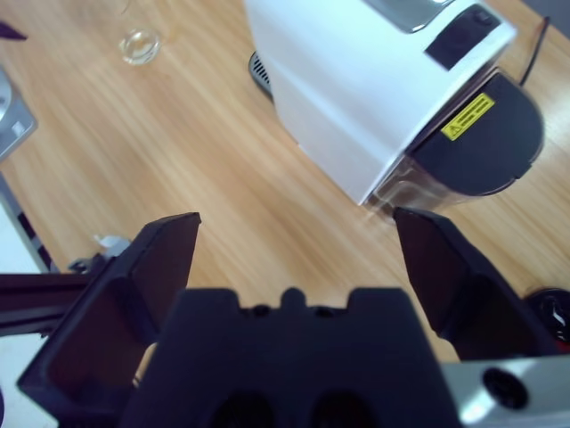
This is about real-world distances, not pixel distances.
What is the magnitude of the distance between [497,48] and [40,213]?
0.574 metres

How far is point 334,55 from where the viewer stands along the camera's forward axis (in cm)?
19.2

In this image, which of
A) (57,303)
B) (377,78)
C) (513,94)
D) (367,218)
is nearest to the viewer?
(377,78)

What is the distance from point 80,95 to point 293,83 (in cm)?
39.7

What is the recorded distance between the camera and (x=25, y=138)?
16.68 inches

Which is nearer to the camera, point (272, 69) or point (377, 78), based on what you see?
point (377, 78)

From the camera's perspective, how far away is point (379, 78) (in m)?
0.178

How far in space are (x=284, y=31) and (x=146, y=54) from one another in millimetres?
346

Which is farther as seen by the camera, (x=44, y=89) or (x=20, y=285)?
(x=44, y=89)

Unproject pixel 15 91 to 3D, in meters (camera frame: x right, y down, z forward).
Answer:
(-0.485, -0.237, 0.439)

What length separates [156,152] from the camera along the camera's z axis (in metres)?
0.403

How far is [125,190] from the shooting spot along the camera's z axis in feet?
1.300

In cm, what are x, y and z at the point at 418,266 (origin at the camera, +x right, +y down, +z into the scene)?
(4.9, 1.6, 10.4)

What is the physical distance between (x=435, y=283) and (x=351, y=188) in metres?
0.257

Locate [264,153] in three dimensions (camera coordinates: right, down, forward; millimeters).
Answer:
(-42, -108, 391)

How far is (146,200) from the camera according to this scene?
0.391 m

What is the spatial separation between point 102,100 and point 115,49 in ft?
0.314

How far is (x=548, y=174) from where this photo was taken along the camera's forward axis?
0.356 m

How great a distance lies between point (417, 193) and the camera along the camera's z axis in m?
0.232

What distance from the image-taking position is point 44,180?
0.409 metres

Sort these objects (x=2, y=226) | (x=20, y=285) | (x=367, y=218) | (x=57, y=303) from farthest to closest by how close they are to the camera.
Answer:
(x=2, y=226)
(x=367, y=218)
(x=57, y=303)
(x=20, y=285)

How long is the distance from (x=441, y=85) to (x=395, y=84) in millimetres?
28
